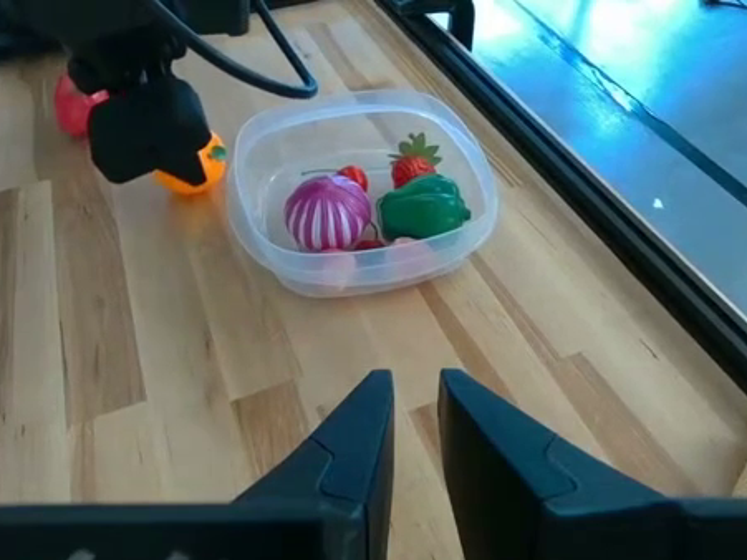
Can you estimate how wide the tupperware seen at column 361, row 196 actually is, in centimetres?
Looks like 17.7 centimetres.
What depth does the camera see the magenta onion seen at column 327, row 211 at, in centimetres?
34.7 centimetres, roughly.
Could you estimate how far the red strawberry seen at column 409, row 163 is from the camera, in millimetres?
381 millimetres, roughly.
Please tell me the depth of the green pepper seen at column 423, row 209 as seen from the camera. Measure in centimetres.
Its depth is about 34.6 centimetres.
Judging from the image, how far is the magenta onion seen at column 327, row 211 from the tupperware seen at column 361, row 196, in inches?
roughly 1.1 inches
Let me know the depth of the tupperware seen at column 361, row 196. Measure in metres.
0.359 metres.
